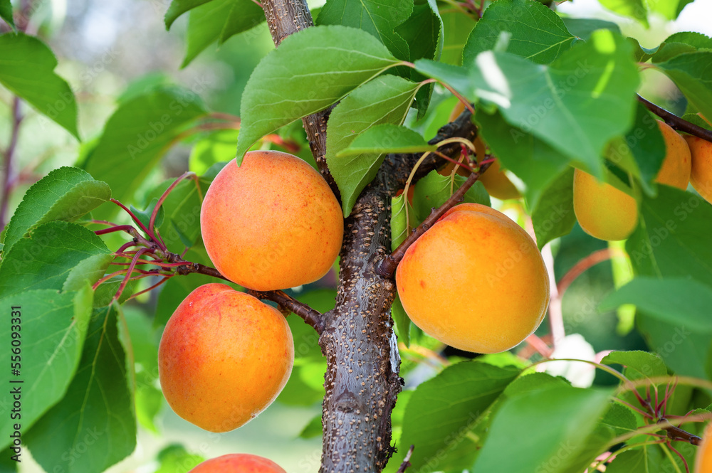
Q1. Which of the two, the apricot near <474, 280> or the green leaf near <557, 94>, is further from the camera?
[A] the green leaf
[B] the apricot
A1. [B] the apricot

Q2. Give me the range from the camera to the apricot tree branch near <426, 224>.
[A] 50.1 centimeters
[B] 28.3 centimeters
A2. [B] 28.3 centimeters

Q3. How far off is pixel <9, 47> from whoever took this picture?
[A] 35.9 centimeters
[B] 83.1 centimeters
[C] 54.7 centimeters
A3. [A] 35.9 centimeters

